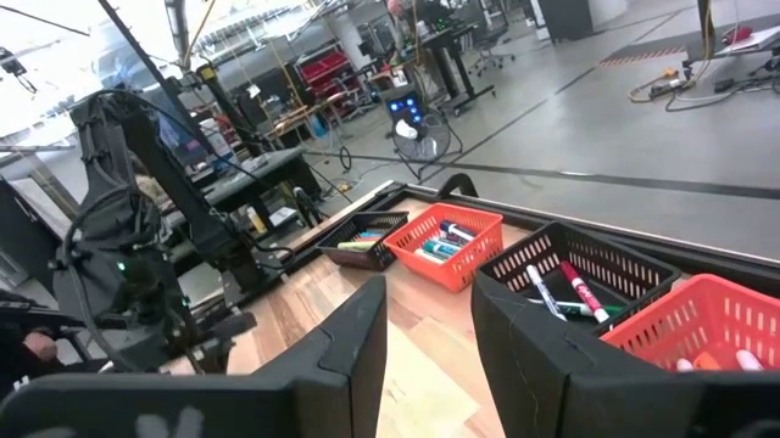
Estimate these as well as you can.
<question>Pulling the basket near [716, 318] to centre it in the picture: is the leading edge its right or left side?</question>
<answer>Left</answer>
<question>Sliding the basket near [716, 318] straight sideways out of the frame, which way is the longer trip, right or left?</question>
<answer>Left</answer>
